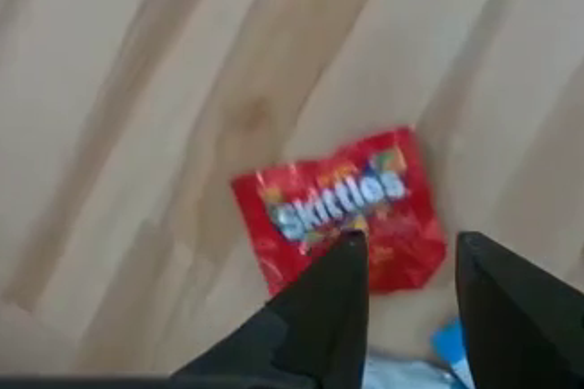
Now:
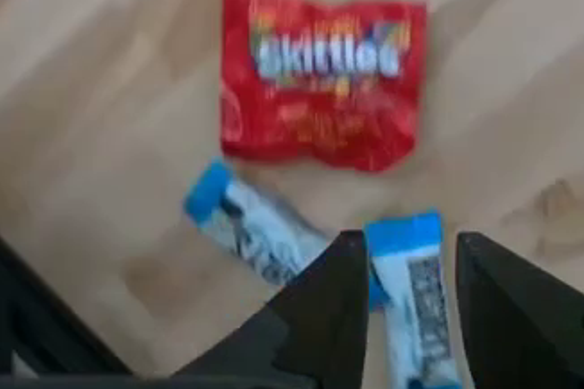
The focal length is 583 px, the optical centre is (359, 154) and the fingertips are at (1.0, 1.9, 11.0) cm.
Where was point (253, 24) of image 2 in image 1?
[265, 197]
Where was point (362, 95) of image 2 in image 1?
[381, 223]
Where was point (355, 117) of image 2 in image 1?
[382, 244]
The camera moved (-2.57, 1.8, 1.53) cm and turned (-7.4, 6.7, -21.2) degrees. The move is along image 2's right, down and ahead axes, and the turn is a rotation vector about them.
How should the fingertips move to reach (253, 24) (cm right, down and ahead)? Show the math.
Match in image 1: (265, 197)
Lens distortion: small
Without the rotation = (265, 197) rotated by (7.4, -6.7, 21.2) degrees = (199, 73)
Disparity in x = 199 - 253 = -54 px
Pixels from centre = 199 - 359 = -160 px
Depth = (focal length · move right - pixels from centre · move ahead) / disparity = (583 · (-2.57) - (-160) · 1.53) / (-54) = (-1498.31 - (-244.8)) / (-54) = -1253.51 / (-54) = 23.2 cm
Right of the camera = (x - centre x) · depth / focal length = (253 - 359) · 23.2 / 583 = -4.2 cm
Down from the camera = (y - centre y) · depth / focal length = (24 - 154) · 23.2 / 583 = -5.2 cm
From the fingertips = (right, down, depth) - fingertips = (-4.2, -5.2, 23.2) - (1.0, 1.9, 11.0) = (-5.2, -7.1, 12.2) cm
Between the fingers? no
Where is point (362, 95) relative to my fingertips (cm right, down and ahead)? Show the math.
Match in image 1: (381, 223)
Lens distortion: small
Without the rotation = (381, 223) rotated by (7.4, -6.7, 21.2) degrees = (302, 140)
Disparity in x = 302 - 362 = -60 px
Pixels from centre = 302 - 359 = -57 px
Depth = (focal length · move right - pixels from centre · move ahead) / disparity = (583 · (-2.57) - (-57) · 1.53) / (-60) = (-1498.31 - (-87.21)) / (-60) = -1411.1 / (-60) = 23.5 cm
Right of the camera = (x - centre x) · depth / focal length = (362 - 359) · 23.5 / 583 = 0.1 cm
Down from the camera = (y - centre y) · depth / focal length = (95 - 154) · 23.5 / 583 = -2.4 cm
From the fingertips = (right, down, depth) - fingertips = (0.1, -2.4, 23.5) - (1.0, 1.9, 11.0) = (-0.9, -4.3, 12.5) cm
Between the fingers? no
